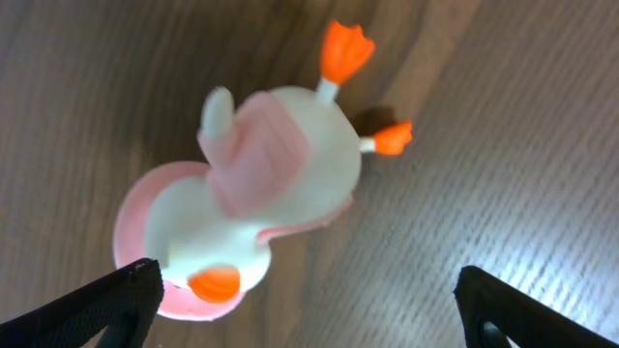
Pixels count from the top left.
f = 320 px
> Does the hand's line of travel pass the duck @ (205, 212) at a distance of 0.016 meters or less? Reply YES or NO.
NO
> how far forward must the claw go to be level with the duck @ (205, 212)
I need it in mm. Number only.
23
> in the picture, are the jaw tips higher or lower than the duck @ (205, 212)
lower
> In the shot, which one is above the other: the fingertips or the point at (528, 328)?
the fingertips
